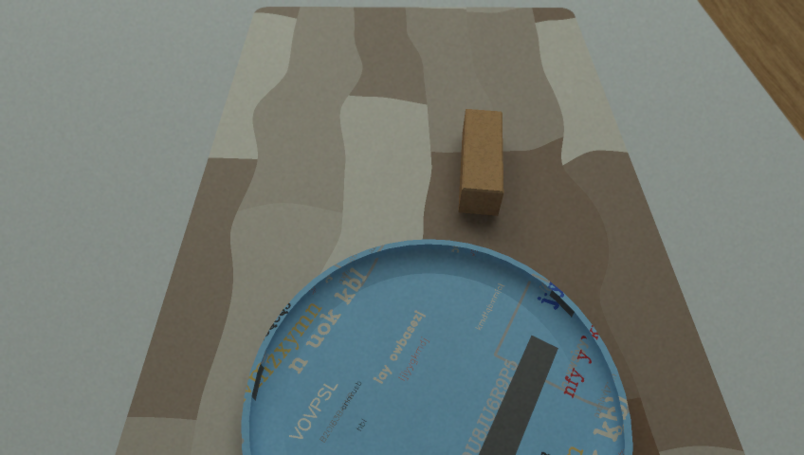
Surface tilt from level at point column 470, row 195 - 89°
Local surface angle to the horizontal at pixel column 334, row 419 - 0°
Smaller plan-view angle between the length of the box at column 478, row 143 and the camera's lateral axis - 84°
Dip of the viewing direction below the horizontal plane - 53°
